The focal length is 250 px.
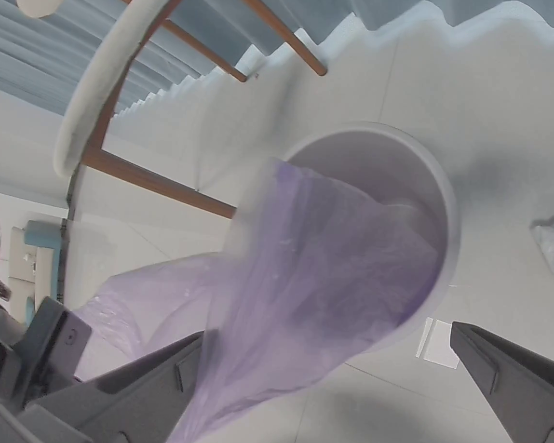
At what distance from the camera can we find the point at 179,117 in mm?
1072

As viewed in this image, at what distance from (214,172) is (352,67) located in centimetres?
51.0

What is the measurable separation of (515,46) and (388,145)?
0.437 meters

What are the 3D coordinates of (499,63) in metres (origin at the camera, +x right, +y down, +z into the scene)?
(0.407, -0.309, 0.297)

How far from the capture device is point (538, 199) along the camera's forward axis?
0.249 meters

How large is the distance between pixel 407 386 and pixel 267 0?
88.3 cm

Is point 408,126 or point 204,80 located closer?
point 408,126

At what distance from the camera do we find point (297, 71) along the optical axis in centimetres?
64.7

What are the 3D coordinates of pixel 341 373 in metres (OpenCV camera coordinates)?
(0.111, 0.296, 0.430)

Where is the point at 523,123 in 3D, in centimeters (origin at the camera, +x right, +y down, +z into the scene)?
(40.6, -16.8, 26.9)

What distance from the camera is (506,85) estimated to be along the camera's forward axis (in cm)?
28.9

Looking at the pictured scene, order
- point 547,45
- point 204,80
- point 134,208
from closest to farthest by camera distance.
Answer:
point 547,45, point 204,80, point 134,208

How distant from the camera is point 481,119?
1.057 ft

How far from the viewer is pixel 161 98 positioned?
1318 millimetres

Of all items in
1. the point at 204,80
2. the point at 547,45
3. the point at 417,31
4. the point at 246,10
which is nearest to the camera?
the point at 547,45

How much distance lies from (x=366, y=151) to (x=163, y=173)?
99.6 cm

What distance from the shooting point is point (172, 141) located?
3.469 feet

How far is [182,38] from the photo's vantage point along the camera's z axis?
61.3 cm

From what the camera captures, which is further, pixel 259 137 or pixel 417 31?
pixel 259 137

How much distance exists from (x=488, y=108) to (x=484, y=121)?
0.030 meters

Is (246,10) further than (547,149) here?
Yes

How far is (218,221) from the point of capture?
0.740 m

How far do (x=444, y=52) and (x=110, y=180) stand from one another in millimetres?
2002
